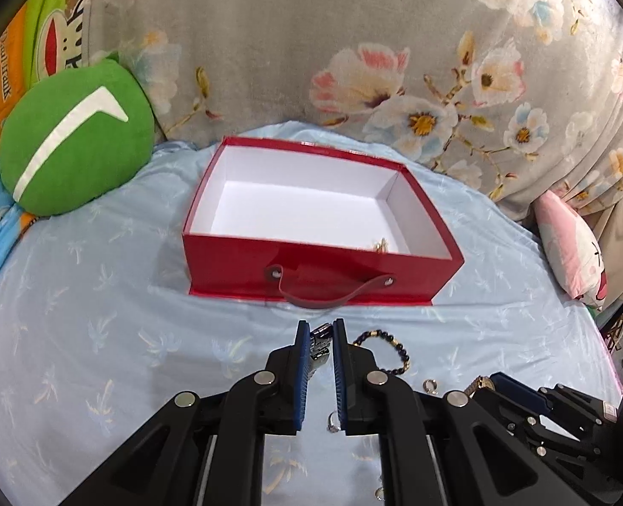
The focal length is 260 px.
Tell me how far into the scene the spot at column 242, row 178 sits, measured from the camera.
I'd say 44.8 cm.
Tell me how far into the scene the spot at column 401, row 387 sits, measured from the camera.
I'd say 7.0 cm.
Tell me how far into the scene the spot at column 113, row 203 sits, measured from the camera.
I'd say 35.8 cm.
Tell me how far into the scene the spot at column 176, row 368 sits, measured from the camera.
I'd say 21.5 cm.
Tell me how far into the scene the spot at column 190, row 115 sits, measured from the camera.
I'd say 46.2 cm.
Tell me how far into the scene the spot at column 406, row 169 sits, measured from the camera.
I'd say 44.2 cm.
